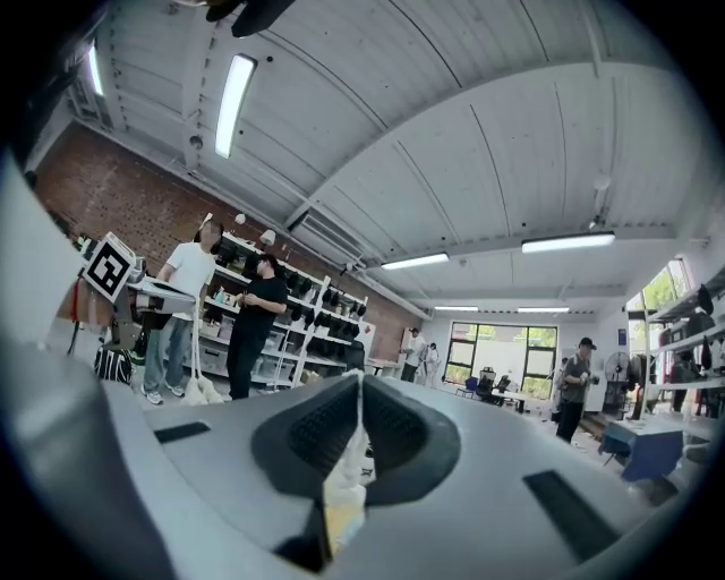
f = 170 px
From where the picture was taken, point (365, 309) is about 3.4 m away.
Point (223, 398) is at a depth of 1.5 m.
The estimated distance from point (457, 202) to point (299, 335) is 3.0 m.
Measured from the camera, the farther of point (517, 369) and point (290, 368) is point (517, 369).
